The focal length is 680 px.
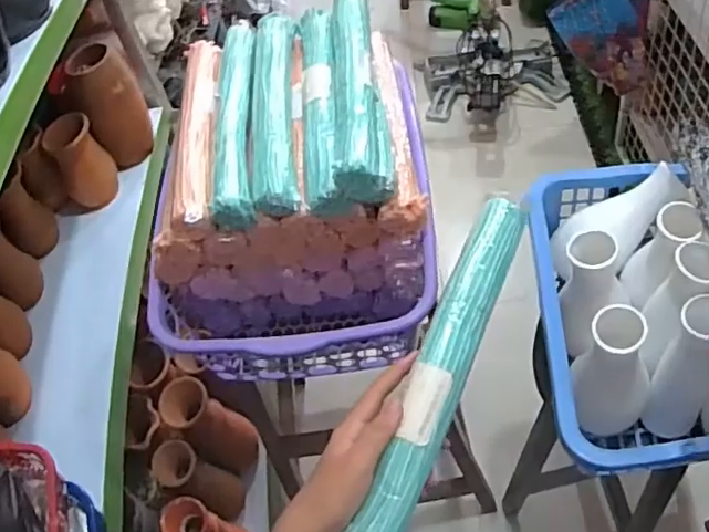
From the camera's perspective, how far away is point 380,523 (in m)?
0.461

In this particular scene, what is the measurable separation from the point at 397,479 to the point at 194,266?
359mm

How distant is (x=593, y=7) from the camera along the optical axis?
1392 mm

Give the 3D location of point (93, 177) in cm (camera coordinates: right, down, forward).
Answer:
(-47.5, -14.3, 115.1)

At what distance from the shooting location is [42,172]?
3.782ft

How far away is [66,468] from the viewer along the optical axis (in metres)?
0.908

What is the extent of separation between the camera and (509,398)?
4.664 feet

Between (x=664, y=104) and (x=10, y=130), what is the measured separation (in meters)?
1.378

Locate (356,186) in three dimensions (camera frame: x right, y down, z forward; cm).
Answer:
(0.1, -7.5, 64.7)

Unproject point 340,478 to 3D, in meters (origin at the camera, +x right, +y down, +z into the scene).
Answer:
(-0.014, 0.149, 0.462)

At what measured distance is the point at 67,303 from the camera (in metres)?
1.094

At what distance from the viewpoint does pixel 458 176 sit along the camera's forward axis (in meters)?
1.942

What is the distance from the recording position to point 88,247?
1153 millimetres

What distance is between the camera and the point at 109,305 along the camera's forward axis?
1.069 meters
